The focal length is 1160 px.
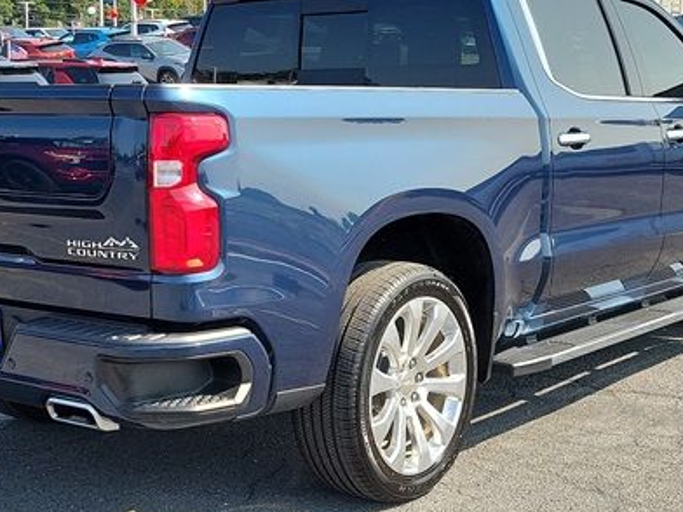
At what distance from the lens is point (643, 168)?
17.9ft

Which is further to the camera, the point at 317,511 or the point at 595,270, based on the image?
the point at 595,270

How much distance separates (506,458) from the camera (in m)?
4.79

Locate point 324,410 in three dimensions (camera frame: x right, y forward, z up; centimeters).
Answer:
(-6, 401, -53)

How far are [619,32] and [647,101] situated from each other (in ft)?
1.22

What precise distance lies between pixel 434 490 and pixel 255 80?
2.22 metres

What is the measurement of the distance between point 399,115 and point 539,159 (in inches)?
35.3

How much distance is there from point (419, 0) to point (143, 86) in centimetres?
195

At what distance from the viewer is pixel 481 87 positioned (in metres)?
4.86

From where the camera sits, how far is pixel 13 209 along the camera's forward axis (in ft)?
12.5

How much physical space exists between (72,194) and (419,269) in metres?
1.32

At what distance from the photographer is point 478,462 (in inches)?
187

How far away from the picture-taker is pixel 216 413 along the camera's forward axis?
11.8ft

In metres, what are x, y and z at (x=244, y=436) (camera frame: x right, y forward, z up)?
(-0.43, 5.13, -0.80)

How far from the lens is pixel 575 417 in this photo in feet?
17.6

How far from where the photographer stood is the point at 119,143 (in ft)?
11.5

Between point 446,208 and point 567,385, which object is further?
point 567,385

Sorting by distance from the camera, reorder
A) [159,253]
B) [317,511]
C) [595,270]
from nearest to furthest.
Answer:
1. [159,253]
2. [317,511]
3. [595,270]

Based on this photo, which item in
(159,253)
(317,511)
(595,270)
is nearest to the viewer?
(159,253)

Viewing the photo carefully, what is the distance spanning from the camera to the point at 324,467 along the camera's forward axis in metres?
4.15

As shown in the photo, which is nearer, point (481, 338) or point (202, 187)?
point (202, 187)

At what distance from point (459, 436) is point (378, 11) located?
1.94m

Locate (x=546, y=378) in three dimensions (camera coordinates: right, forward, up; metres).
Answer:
(1.05, 6.03, -0.63)
